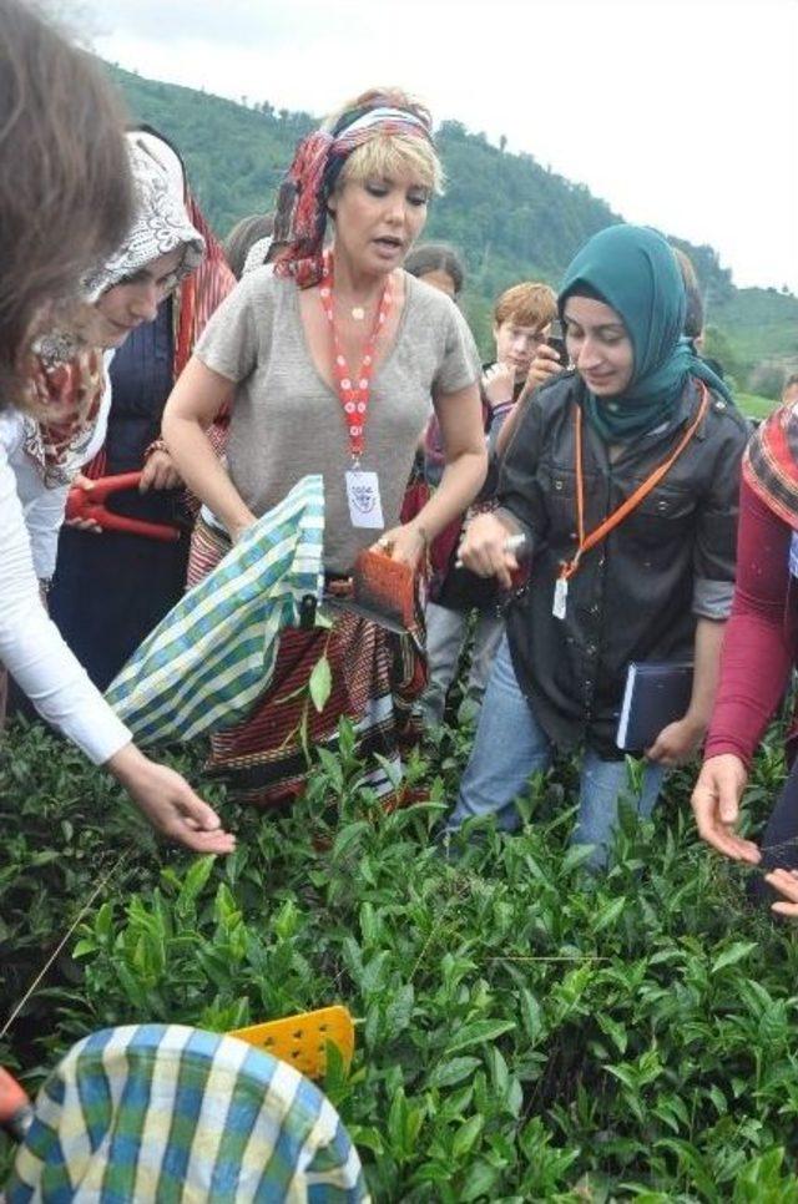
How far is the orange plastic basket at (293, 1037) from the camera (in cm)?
182.2
